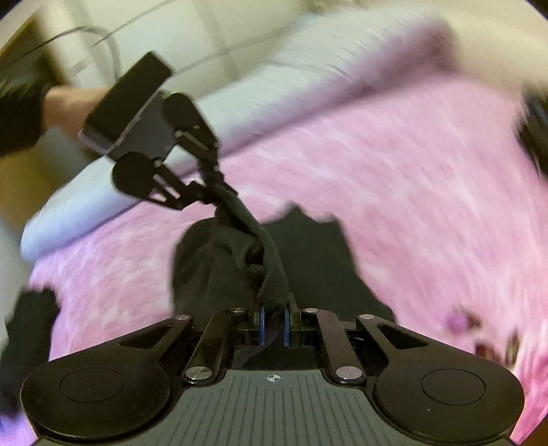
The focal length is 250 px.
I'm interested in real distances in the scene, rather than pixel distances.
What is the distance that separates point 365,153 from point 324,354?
474 millimetres

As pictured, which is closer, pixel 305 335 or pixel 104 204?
pixel 305 335

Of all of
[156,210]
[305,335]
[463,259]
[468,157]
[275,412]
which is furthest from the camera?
[156,210]

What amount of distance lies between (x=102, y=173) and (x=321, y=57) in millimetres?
860

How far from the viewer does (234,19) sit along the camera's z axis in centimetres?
148.3

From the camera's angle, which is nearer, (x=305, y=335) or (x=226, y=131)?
(x=305, y=335)

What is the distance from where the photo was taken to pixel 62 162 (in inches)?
86.84

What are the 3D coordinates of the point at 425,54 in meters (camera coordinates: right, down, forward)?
(0.573, -0.651, 0.607)

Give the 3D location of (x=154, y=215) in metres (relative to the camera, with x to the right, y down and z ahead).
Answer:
(-0.290, -0.044, 0.596)

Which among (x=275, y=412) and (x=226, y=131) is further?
(x=226, y=131)

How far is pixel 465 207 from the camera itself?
0.289m

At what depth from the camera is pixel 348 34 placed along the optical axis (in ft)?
1.996

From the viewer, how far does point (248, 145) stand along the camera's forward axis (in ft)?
2.165

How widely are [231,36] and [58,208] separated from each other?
1.806 metres

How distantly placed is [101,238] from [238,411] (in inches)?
31.19

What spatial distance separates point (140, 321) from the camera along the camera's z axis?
0.374 metres

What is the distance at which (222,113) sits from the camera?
65.7 cm

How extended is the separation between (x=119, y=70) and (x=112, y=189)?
1628 mm

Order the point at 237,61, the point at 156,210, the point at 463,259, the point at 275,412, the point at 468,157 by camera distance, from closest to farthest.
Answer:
the point at 275,412 < the point at 463,259 < the point at 468,157 < the point at 156,210 < the point at 237,61

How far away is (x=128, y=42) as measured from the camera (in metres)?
1.345

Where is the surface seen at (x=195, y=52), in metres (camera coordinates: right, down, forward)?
(-0.588, -1.447, 1.574)

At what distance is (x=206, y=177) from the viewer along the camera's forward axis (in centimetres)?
19.9

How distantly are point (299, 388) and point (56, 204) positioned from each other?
1096mm
